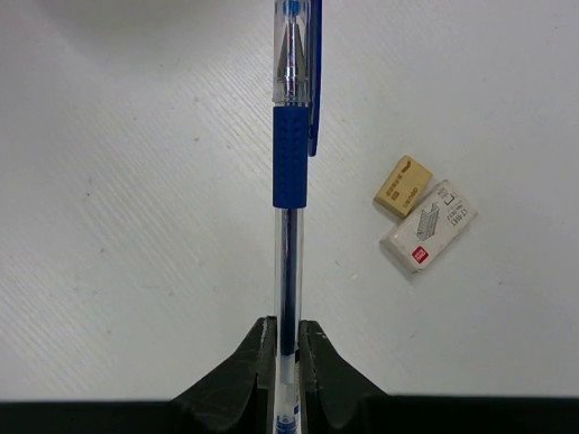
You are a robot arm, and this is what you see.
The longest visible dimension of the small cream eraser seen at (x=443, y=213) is 5.5 cm.
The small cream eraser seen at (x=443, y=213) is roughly 2.8 cm across.
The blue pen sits 11.7 cm from the camera.
